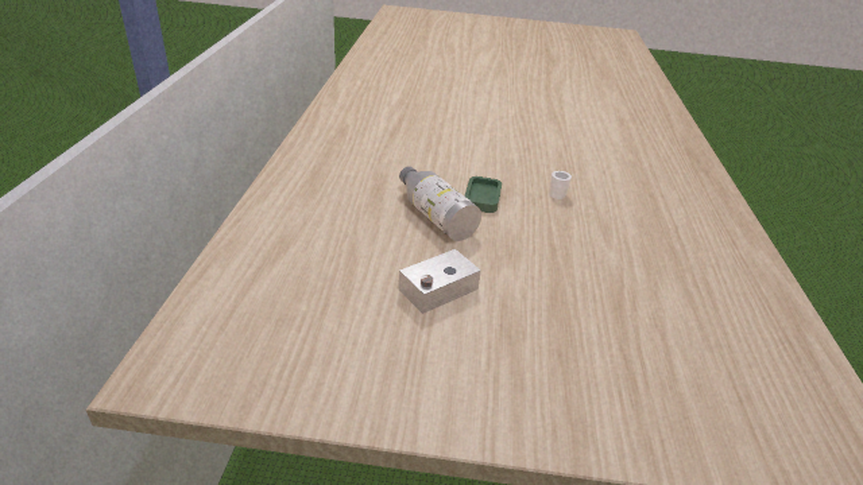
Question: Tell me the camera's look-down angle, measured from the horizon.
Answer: 35°

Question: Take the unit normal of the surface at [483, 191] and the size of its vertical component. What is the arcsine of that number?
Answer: 90°

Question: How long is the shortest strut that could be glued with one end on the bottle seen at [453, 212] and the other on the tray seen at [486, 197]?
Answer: 28 millimeters

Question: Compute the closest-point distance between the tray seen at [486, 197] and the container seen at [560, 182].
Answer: 83 millimeters

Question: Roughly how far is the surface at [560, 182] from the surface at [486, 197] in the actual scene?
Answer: 127 millimeters

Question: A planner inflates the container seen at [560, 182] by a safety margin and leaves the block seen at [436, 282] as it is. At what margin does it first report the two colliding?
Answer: 275 millimeters

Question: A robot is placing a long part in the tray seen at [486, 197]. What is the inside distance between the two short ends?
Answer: 75 millimeters

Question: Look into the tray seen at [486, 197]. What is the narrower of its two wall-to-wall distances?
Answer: 44 millimeters

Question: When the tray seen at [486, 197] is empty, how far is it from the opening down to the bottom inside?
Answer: 10 millimeters

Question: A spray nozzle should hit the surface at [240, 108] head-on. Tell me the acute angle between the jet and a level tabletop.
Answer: 0°

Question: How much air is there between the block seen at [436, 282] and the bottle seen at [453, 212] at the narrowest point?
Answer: 53 millimeters

